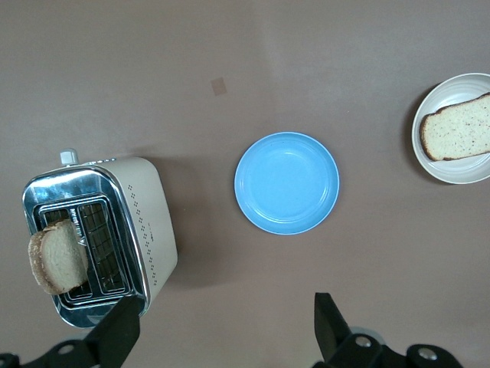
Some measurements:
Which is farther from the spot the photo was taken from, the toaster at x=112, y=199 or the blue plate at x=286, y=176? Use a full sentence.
Of the toaster at x=112, y=199 and the blue plate at x=286, y=176, the more remote from the camera is the blue plate.
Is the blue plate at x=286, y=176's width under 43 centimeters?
yes
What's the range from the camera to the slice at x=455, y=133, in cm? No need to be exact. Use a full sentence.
Along the camera's viewing axis, the slice at x=455, y=133 is 55 centimeters out.
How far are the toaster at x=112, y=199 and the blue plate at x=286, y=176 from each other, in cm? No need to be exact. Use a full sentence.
distance from the toaster at x=112, y=199 to the blue plate at x=286, y=176 is roughly 31 centimeters
